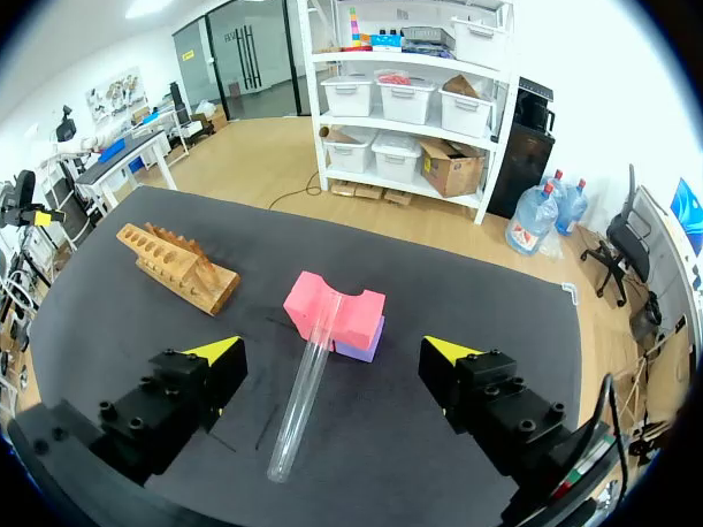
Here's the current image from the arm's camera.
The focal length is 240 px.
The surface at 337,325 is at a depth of 0.200 meters.
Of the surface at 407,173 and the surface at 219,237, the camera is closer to the surface at 219,237.
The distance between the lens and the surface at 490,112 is 1.181 meters.
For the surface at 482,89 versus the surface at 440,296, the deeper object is the surface at 482,89.
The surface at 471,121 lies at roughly 0.998 meters from the camera.
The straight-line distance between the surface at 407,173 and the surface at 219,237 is 1.302 meters.
